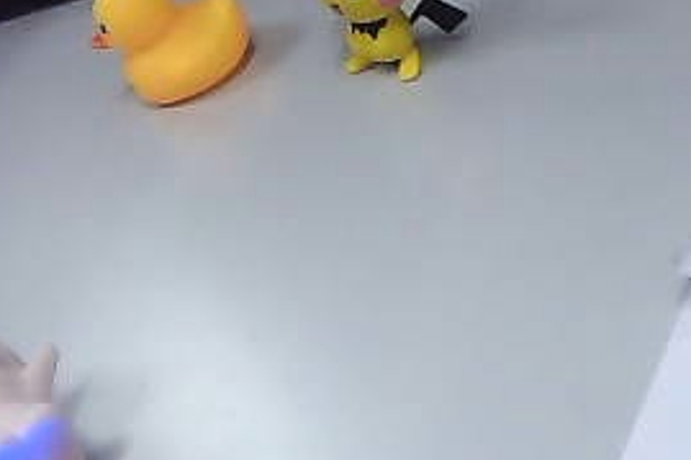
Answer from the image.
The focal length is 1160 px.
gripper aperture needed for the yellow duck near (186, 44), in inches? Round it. The yellow duck near (186, 44): about 2 inches.
